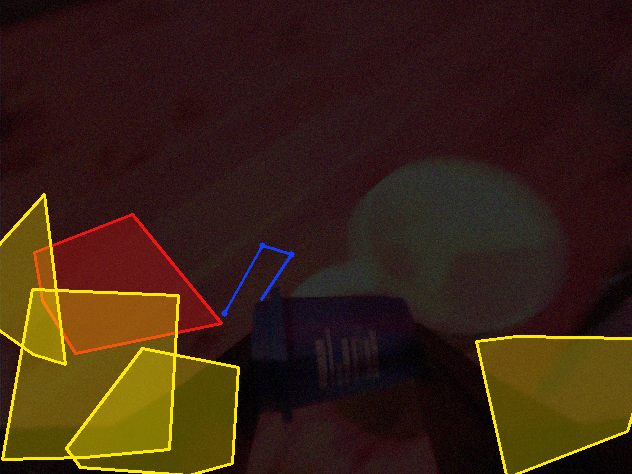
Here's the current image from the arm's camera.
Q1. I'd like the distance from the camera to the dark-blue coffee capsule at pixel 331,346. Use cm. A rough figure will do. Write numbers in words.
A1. eleven centimetres

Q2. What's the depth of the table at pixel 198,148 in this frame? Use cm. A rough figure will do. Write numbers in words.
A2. thirty-one centimetres

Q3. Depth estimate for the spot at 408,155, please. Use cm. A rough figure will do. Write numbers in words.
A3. thirty-two centimetres

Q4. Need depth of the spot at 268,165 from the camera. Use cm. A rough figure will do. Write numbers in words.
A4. thirty-one centimetres

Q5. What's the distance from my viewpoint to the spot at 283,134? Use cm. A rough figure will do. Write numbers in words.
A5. thirty-three centimetres

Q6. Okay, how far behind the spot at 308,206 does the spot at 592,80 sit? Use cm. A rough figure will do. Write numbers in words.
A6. nine centimetres

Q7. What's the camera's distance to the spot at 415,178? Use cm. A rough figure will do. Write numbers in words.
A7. twenty centimetres

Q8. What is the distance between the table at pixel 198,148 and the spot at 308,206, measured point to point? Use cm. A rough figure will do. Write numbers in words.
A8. nine centimetres

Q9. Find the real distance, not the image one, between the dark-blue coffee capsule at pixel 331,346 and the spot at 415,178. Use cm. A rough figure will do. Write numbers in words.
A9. twelve centimetres

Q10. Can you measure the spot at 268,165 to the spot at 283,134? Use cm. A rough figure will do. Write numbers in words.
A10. three centimetres

